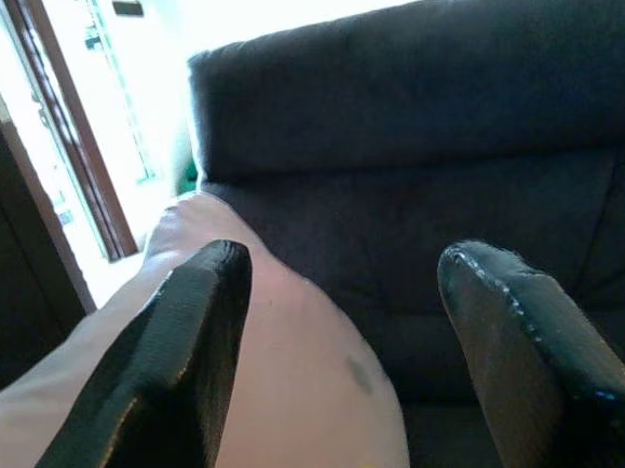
Input: Next: the spot at (87, 286) or the spot at (219, 223), which is closer to the camera?
Output: The spot at (219, 223).
Input: Can you measure the spot at (309, 344) to the spot at (342, 250) in cm?
Output: 21.6 cm.
Input: Which would the camera see as farther away: the spot at (309, 344) or the spot at (493, 381)?
Output: The spot at (309, 344).
Input: So how far is the spot at (87, 286) from the spot at (567, 251) in cm?
Output: 105.9 cm.
Input: Is the spot at (567, 251) out past 40 cm from the camera?
Output: Yes.
Input: Depth to the spot at (459, 57), please. Use cm.
Output: 50.8 cm.
Input: Quick check: how far is the spot at (219, 223) from the spot at (493, 381) in cm?
Output: 40.0 cm.
Input: For this image, determine the depth of the spot at (342, 250). Use cm.
Output: 58.5 cm.
